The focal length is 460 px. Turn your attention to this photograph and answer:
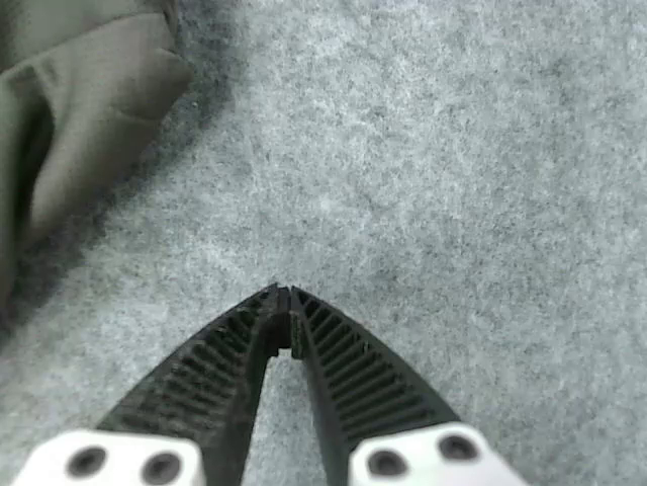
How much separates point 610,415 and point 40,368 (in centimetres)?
18.9

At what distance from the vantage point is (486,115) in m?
0.160

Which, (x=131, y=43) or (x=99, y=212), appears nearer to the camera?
(x=131, y=43)

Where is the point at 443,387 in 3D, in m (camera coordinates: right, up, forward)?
(0.042, -0.051, 0.155)

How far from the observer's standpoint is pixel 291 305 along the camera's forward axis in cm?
12.6

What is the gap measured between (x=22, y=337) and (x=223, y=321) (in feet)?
0.237

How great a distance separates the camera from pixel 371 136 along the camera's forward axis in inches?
6.15

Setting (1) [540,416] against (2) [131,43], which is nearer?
(2) [131,43]

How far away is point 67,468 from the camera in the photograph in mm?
71

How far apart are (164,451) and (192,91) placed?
11.4 cm

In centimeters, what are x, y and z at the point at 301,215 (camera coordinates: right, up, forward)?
(-0.5, 0.7, 15.3)

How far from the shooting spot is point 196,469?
71 millimetres

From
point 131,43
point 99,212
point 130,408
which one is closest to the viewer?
point 130,408

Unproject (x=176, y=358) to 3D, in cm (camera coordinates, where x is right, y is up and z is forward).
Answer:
(-3.1, -2.7, 10.1)

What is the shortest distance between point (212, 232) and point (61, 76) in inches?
2.39

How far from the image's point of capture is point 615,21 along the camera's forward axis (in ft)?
0.547

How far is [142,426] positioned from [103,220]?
83mm

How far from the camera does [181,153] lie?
5.92 inches

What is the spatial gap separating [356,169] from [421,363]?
0.226 feet

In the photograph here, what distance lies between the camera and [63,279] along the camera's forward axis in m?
0.144

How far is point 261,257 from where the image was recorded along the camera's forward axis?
0.151 meters

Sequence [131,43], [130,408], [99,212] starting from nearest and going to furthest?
1. [130,408]
2. [131,43]
3. [99,212]

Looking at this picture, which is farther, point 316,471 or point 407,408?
point 316,471
